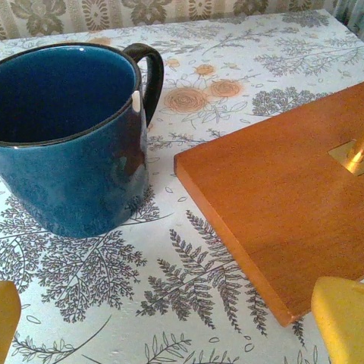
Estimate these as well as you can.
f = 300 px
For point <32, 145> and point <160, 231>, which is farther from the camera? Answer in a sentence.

From the camera's viewpoint, the farther of point <32, 145> and point <160, 231> is point <160, 231>.

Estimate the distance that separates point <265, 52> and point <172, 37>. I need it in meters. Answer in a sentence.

The straight-line distance between point <265, 52> and point <172, 37> is 0.113 m.

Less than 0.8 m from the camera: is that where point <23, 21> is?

Yes

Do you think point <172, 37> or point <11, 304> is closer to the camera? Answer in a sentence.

Of point <172, 37> and point <11, 304>, the one in front from the camera's view is point <11, 304>.

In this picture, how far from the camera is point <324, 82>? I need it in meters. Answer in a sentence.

The range from the camera to point <324, 82> is 0.293 m.

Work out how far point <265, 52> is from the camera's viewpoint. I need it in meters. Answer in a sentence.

The z-distance from the camera to point <265, 52> is 0.331 m.

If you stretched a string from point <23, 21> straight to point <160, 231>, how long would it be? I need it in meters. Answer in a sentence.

A string stretched from point <23, 21> to point <160, 231> would measure 0.361 m.

